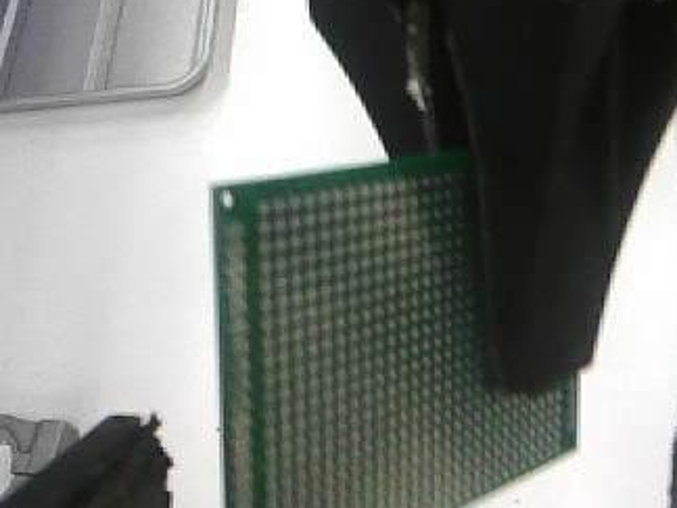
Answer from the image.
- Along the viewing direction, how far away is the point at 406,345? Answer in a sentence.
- The distance between the lens and the point at 406,345 is 0.159 m.
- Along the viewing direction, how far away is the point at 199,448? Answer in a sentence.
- The distance between the lens and the point at 199,448 is 0.340 m.
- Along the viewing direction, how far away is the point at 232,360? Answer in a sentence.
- The distance between the lens and the point at 232,360 is 0.138 m.
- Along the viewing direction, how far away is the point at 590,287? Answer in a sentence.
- The distance between the lens and the point at 590,287 is 0.171 m.
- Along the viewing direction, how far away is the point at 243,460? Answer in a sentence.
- The distance between the lens and the point at 243,460 is 0.142 m.
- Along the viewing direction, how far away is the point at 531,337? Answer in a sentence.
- The distance between the lens and the point at 531,337 is 0.164 m.
